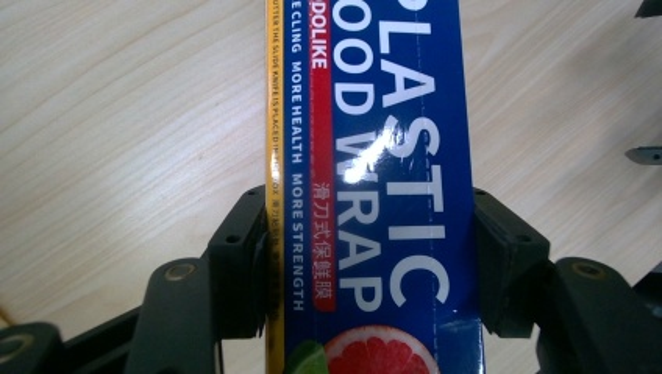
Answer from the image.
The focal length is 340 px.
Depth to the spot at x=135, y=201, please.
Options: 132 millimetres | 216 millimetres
216 millimetres

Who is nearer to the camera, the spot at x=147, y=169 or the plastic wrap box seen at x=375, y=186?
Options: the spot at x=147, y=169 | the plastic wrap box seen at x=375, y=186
the plastic wrap box seen at x=375, y=186

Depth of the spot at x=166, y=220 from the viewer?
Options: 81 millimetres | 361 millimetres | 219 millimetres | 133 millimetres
219 millimetres

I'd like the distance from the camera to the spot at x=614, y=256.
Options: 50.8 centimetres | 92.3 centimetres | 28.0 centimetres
28.0 centimetres

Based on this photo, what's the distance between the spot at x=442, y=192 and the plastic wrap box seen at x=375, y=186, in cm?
1.8 centimetres

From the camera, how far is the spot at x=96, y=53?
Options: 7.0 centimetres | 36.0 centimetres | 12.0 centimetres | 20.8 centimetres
20.8 centimetres

